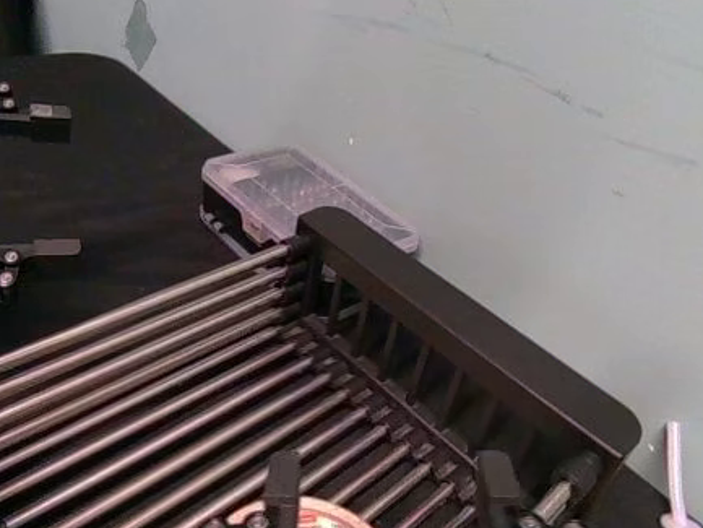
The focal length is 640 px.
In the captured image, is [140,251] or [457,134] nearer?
[457,134]

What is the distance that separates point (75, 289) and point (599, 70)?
34.8 cm

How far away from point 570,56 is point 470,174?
10.1 centimetres

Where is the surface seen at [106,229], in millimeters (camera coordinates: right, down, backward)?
(-186, -26, -490)

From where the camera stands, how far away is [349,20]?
468 millimetres

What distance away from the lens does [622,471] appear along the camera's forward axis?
368 millimetres

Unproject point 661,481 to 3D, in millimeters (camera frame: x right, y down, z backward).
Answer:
(180, 127, -361)

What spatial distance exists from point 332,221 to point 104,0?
57.5cm

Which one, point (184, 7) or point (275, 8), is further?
point (184, 7)

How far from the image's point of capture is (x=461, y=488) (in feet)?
1.073

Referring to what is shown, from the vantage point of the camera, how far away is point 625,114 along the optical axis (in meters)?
0.327

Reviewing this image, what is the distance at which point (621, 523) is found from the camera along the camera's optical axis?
1.108 ft

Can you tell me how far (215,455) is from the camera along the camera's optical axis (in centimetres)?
33.0

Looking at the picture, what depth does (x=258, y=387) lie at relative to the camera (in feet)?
1.191

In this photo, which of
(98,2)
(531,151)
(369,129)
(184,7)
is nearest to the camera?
(531,151)

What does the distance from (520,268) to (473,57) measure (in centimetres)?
13.4

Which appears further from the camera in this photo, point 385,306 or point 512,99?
point 512,99

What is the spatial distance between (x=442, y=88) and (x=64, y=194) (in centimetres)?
31.4

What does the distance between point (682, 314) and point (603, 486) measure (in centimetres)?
11.3

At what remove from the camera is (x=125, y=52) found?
0.771m

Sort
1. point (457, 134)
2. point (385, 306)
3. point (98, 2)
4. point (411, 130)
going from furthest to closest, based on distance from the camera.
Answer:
1. point (98, 2)
2. point (411, 130)
3. point (457, 134)
4. point (385, 306)

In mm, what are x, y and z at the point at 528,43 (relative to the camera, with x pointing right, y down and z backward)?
(100, -124, -360)

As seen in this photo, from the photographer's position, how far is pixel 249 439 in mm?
343
